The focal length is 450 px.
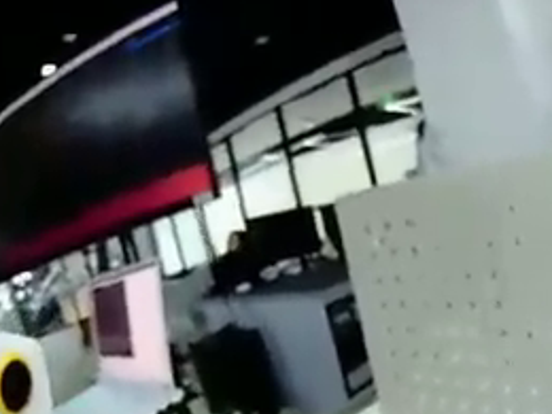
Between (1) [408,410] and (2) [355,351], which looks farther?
(2) [355,351]

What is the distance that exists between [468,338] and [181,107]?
20.67 inches

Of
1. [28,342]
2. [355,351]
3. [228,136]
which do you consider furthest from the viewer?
[228,136]

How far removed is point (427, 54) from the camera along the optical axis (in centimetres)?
271.8

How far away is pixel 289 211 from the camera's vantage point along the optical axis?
3267mm

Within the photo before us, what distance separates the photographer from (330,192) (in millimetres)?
4563

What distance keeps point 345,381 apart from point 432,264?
2107 millimetres

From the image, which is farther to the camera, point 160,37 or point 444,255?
point 160,37

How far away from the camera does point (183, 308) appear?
188.01 inches

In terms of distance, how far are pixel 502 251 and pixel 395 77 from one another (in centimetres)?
374.7

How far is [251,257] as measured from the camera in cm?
308.6

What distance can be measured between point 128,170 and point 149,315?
267mm

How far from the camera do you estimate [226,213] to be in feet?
18.881

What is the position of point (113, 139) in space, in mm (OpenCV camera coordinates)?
(-272, -125, 721)

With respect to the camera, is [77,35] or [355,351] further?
[77,35]

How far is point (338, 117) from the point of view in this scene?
434.0cm

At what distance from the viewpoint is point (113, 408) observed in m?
0.768

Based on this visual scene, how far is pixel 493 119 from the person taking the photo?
2434 millimetres

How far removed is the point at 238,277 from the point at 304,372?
876 millimetres

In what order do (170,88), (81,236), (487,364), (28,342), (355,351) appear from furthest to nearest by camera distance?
(355,351) → (81,236) → (170,88) → (487,364) → (28,342)

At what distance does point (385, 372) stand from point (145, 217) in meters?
0.452

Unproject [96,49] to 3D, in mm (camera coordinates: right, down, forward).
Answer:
(-323, -295, 732)

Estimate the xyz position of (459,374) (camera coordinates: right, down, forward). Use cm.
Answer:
(16.9, 15.1, 36.8)
